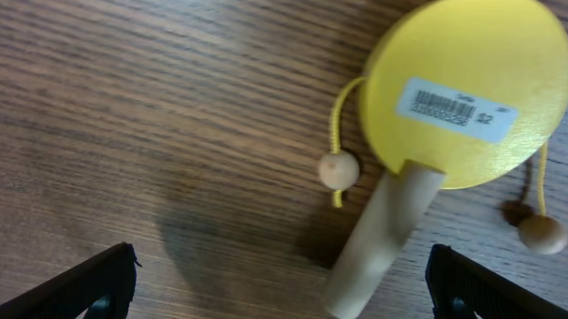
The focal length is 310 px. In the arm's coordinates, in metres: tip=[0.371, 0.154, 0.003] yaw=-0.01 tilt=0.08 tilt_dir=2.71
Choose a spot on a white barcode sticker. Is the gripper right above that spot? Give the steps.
White barcode sticker: pixel (435, 104)
Spot straight below the gripper: (283, 229)
Gap right in the image: about 0.038 m
Gap up in the image: about 0.050 m
Image right, in the arm's axes = (cos(yaw), sin(yaw)) = (cos(-0.01), sin(-0.01)) = (1.000, -0.010)
Image up, in the arm's axes = (-sin(yaw), cos(yaw)) = (0.010, 1.000)
Move = gap right * image right + gap up * image up = 0.038 * (1.000, -0.010) + 0.050 * (0.010, 1.000) = (0.038, 0.050) m
Target = tip + move = (0.371, 0.154) + (0.038, 0.050) = (0.409, 0.204) m
Length of the move = sqrt(0.038^2 + 0.050^2) = 0.063 m
Lined up (within 0.02 m)? 0.063 >= 0.02, so no
